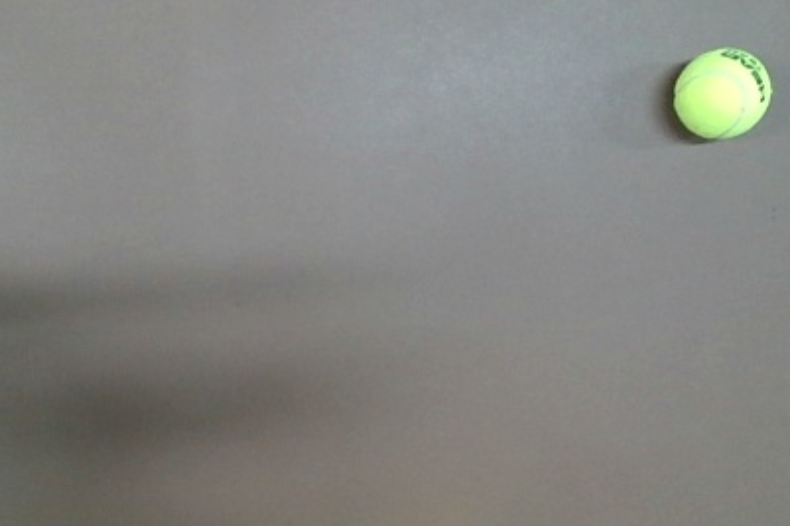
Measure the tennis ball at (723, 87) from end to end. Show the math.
Real size ~ 6.4 cm
Endpoints: (723, 50), (723, 138)
Size in the image = 138 - 50 = 88 px
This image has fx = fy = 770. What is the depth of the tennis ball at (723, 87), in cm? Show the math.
Distance from the camera = focal length * real size / size in the image = 770 * 6.4 / 88 = 56.0 cm
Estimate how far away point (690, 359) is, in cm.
64.0
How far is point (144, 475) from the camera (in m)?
0.668
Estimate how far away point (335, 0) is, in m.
0.598
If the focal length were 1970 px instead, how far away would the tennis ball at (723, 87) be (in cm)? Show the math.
Distance from the camera = focal length * real size / size in the image = 1970 * 6.4 / 88 = 143.3 cm
